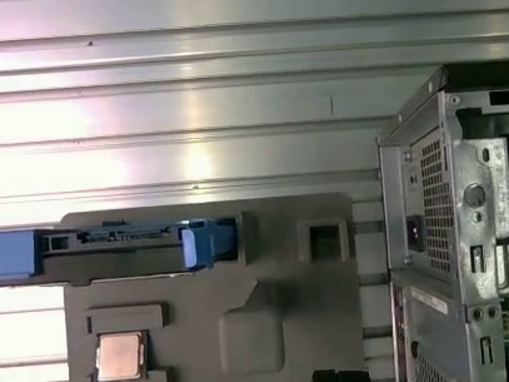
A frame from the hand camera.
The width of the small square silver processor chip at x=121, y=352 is 34 millimetres.
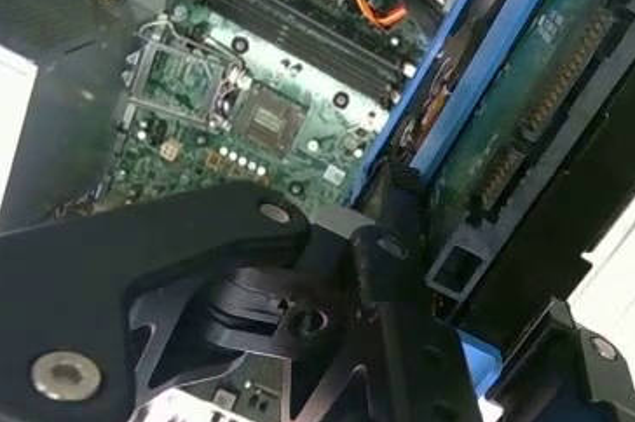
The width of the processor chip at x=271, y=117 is 40 millimetres.
